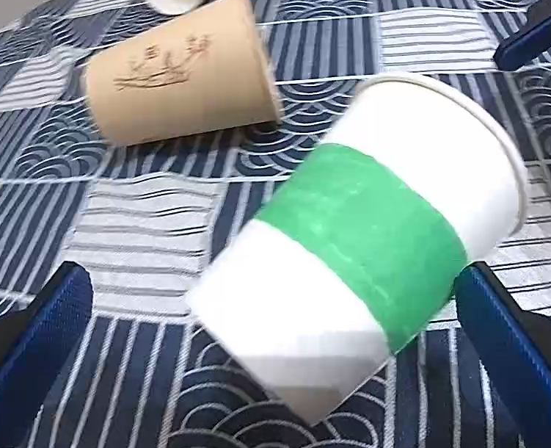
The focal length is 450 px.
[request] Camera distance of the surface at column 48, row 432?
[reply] Roughly 14.5 centimeters.
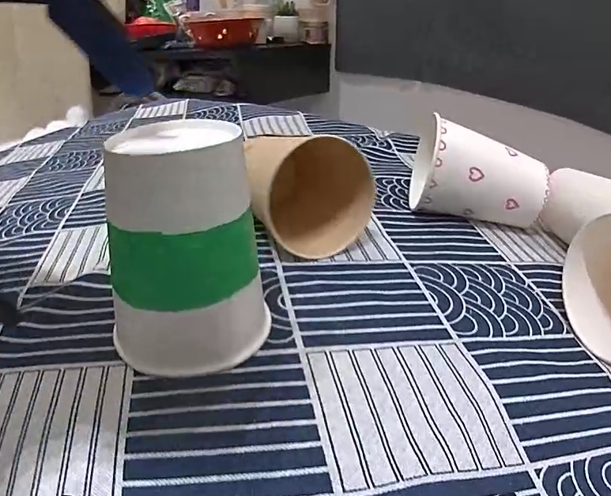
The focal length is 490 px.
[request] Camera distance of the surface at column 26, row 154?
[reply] Roughly 51.2 centimeters.
